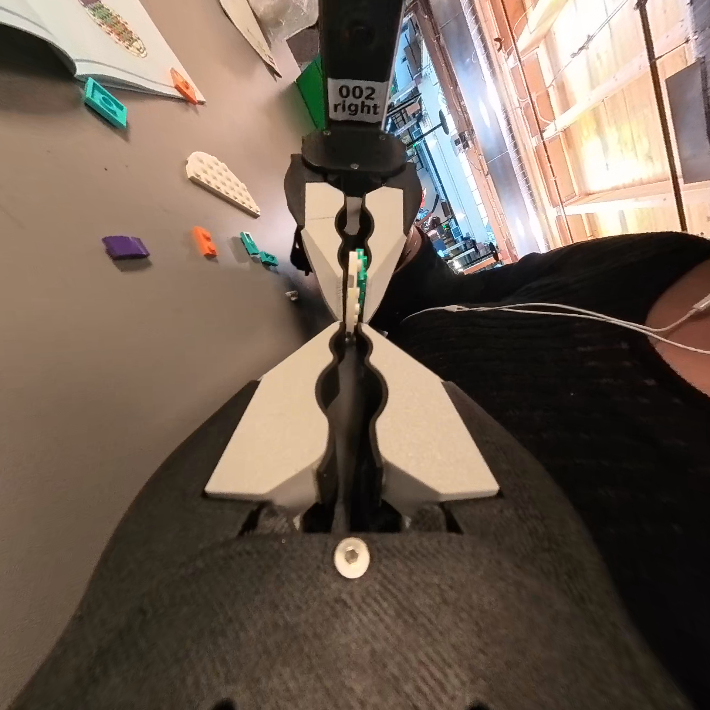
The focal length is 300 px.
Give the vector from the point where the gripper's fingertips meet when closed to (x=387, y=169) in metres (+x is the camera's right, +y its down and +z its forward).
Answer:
(0.022, -0.109, 0.047)

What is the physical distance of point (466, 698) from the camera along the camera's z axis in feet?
0.122

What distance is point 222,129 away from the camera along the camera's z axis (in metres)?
0.247

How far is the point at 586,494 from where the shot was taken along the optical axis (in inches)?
5.64

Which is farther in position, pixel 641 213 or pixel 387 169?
pixel 641 213

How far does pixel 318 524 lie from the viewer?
16.8cm

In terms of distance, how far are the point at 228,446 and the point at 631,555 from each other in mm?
167

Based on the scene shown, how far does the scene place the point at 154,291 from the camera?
0.132 metres

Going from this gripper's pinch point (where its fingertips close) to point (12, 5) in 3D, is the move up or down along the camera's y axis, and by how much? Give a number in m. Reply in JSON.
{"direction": "up", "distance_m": 0.107}

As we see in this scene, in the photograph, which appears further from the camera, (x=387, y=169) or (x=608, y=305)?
(x=608, y=305)

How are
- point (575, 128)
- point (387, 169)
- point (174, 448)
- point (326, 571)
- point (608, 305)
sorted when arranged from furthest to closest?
point (575, 128), point (608, 305), point (387, 169), point (174, 448), point (326, 571)

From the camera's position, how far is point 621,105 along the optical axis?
341.7cm

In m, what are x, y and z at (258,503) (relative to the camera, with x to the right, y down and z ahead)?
(-0.020, 0.031, 0.062)

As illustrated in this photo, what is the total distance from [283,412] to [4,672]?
0.258 ft

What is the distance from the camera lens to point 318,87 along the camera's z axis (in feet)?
1.910

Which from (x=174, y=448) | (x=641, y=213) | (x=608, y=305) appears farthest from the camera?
(x=641, y=213)

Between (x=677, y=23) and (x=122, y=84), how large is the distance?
443.8 centimetres

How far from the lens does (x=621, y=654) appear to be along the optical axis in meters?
0.043

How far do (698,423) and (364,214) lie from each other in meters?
0.216

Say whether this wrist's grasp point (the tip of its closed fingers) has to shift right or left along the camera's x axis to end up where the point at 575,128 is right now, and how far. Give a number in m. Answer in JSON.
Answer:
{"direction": "right", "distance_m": 3.189}

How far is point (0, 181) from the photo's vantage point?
97 mm

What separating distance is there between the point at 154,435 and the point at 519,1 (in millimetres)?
6974

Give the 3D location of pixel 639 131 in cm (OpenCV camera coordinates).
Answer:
(319.4, -250.2, 334.0)

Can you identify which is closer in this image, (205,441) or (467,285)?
(205,441)

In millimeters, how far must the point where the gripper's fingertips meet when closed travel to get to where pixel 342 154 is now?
133

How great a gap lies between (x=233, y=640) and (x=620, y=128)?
5522 millimetres

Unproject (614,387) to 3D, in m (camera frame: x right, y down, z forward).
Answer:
(0.157, 0.020, 0.180)
